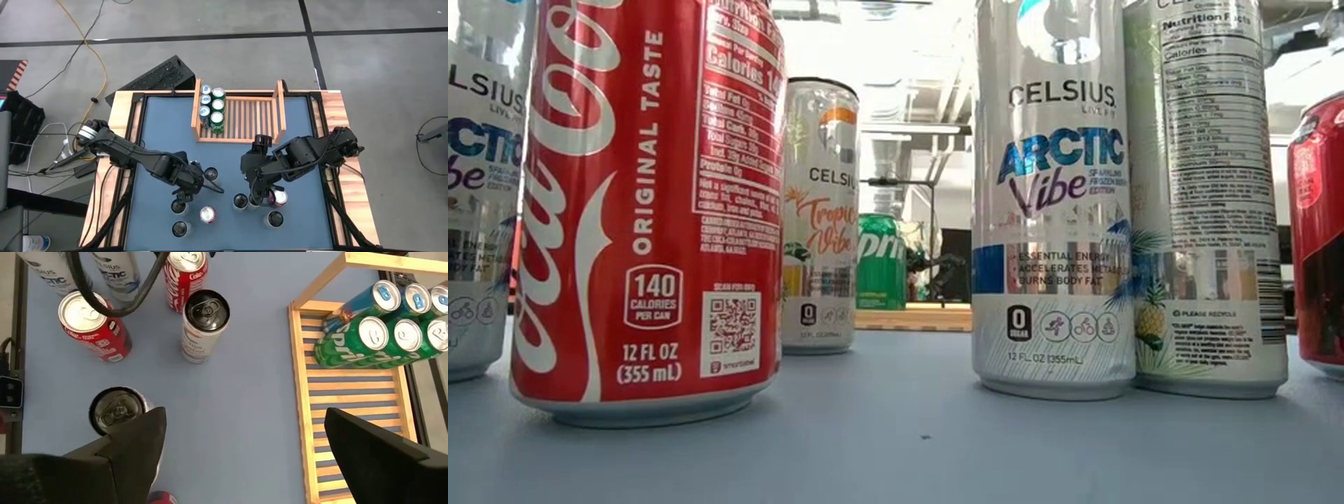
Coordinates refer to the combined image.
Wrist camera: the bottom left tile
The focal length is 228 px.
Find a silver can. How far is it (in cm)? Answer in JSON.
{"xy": [116, 409], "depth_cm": 22.9}
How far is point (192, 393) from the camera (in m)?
0.399
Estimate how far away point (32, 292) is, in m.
0.365
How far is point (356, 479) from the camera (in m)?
0.084
